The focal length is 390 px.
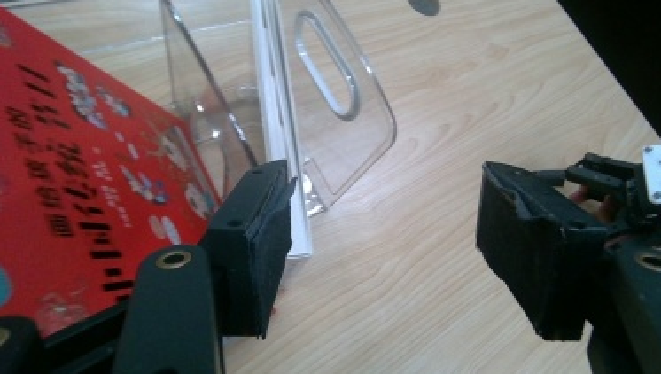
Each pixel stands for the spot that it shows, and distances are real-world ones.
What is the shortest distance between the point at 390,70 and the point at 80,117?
0.321 metres

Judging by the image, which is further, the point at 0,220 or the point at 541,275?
the point at 0,220

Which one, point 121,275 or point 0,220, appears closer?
point 0,220

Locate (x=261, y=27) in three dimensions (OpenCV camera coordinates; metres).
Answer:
(-0.041, -0.095, 0.231)

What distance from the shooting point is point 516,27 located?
52.5 centimetres

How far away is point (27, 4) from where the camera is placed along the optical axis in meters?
0.203

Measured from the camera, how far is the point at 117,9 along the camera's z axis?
0.749 feet

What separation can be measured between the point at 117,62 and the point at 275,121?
213 millimetres

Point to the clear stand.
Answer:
(326,105)

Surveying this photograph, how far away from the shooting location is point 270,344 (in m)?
0.294

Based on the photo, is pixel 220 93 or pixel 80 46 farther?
pixel 80 46

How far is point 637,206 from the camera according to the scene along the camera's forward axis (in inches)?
13.42

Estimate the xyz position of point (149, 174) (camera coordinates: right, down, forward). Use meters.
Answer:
(-0.101, -0.007, 0.220)

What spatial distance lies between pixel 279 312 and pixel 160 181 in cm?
14.0

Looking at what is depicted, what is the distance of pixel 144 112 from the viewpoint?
0.258 m

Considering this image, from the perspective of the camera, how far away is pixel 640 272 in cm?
6.1

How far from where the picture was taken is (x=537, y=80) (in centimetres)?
49.6

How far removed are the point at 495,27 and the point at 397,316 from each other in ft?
1.348
